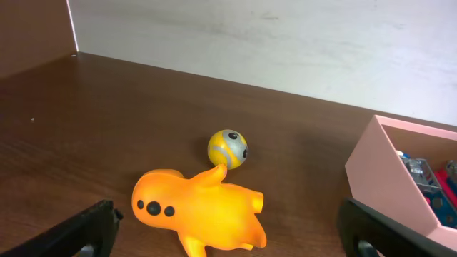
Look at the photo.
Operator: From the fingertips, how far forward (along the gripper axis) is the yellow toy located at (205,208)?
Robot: 9.5 centimetres
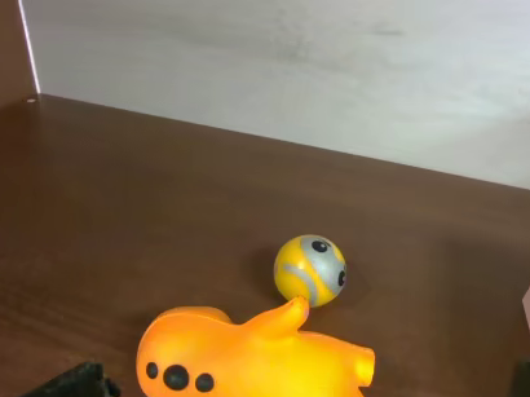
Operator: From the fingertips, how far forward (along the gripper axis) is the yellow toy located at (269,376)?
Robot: 9.5 centimetres
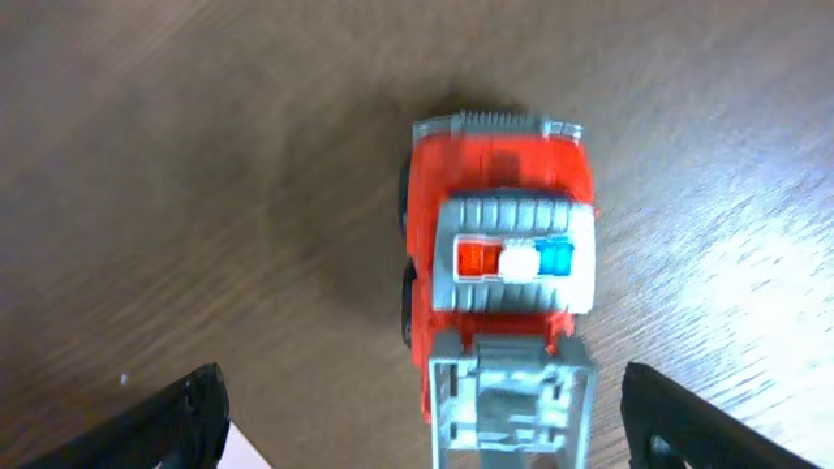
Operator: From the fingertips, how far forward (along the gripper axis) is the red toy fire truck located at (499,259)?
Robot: 1.7 centimetres
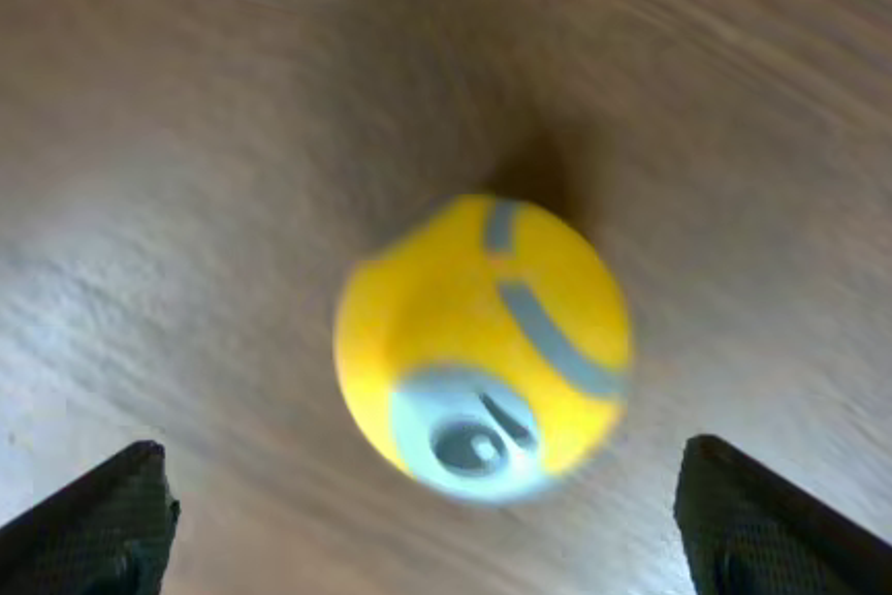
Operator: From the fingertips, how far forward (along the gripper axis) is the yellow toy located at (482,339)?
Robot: 2.1 centimetres
